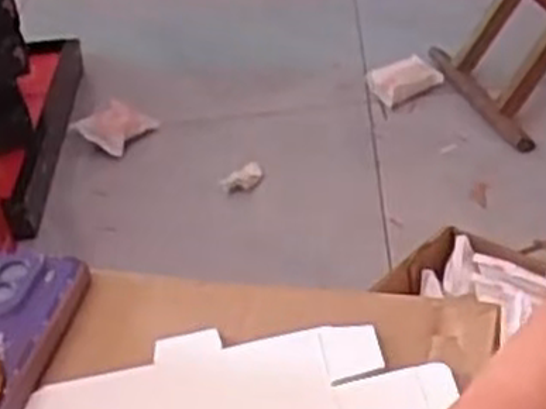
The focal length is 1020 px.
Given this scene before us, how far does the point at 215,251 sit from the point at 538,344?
1029 millimetres

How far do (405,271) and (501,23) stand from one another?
1.634ft

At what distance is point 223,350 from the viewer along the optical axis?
0.508m

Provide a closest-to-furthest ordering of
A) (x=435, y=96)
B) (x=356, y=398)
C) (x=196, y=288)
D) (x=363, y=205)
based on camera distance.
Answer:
(x=356, y=398) < (x=196, y=288) < (x=363, y=205) < (x=435, y=96)

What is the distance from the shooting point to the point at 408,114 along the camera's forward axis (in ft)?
4.684

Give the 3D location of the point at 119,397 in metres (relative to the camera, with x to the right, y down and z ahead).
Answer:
(-0.072, 0.091, 0.494)

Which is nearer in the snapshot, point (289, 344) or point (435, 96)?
point (289, 344)

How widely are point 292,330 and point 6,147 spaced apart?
0.958m

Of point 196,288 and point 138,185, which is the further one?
point 138,185

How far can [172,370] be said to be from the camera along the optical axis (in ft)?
1.650

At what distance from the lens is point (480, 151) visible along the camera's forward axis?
53.38 inches

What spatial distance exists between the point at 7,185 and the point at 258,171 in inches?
12.52

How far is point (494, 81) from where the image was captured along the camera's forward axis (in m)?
1.441

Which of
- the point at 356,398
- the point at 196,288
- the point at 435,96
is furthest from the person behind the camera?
the point at 435,96

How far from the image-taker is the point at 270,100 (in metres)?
1.513

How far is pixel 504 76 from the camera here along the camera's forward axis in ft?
4.666

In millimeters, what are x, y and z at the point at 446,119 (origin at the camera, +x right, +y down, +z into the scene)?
(242, -119, 1409)

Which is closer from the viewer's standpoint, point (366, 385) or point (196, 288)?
point (366, 385)

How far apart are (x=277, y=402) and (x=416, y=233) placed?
2.689 ft

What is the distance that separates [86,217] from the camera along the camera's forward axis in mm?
1367

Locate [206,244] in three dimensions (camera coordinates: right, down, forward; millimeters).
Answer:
(-82, 50, 1294)

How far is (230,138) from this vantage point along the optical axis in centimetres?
142.1

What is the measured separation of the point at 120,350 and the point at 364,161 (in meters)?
0.880
